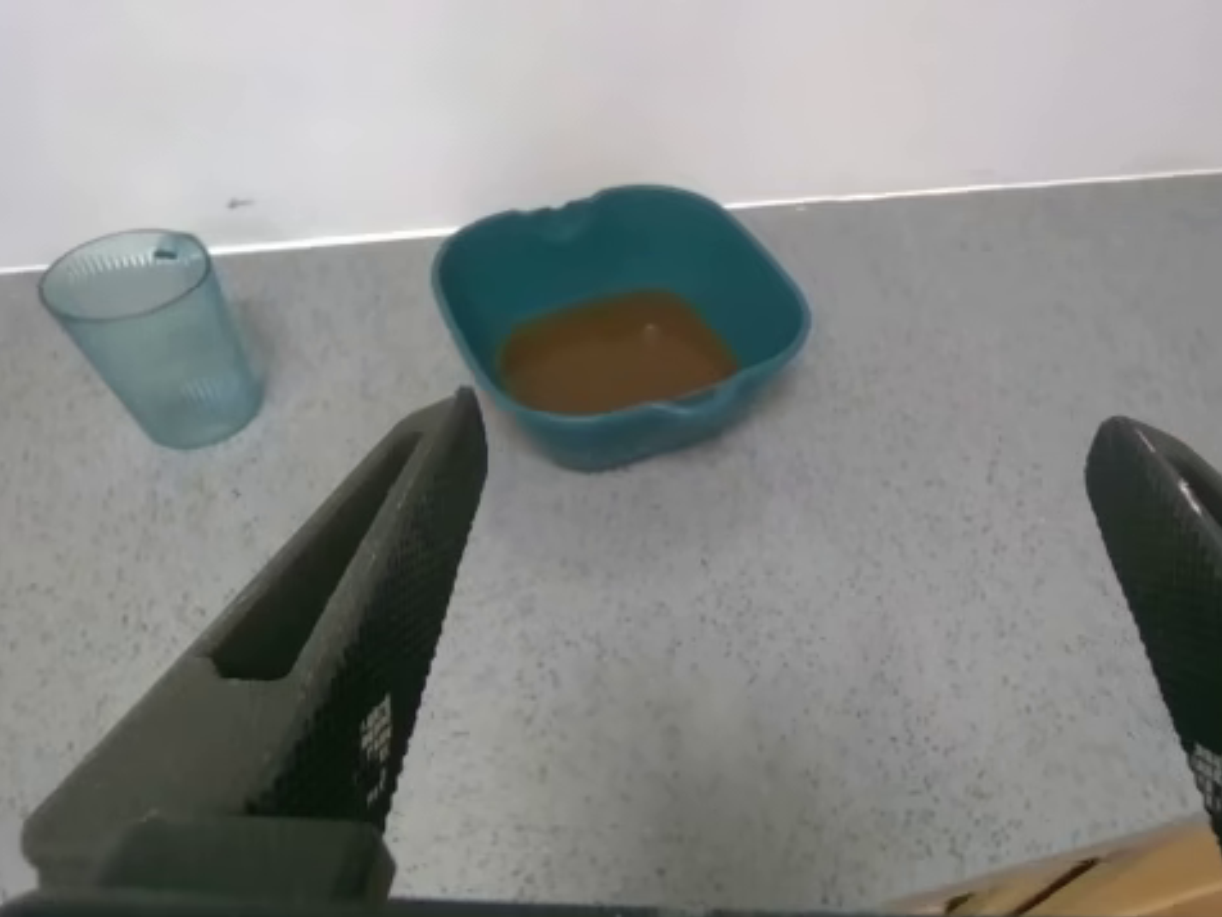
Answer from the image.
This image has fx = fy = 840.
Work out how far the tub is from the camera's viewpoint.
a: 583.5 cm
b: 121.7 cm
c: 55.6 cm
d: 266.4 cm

c

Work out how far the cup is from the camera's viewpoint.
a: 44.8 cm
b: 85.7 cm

a

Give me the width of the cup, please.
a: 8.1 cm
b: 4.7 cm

a

